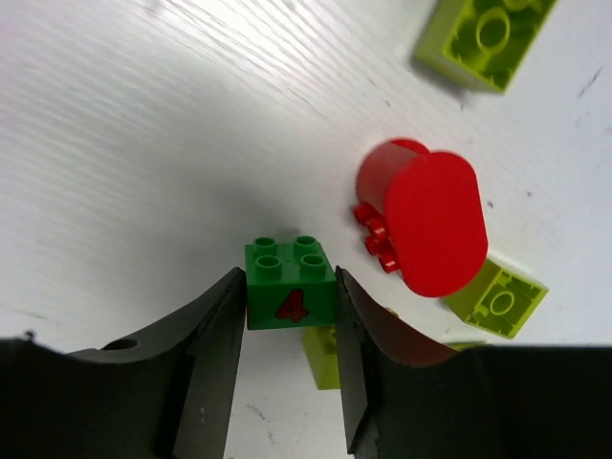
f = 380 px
In camera coordinates, the dark green brick has a depth of 5 inches.
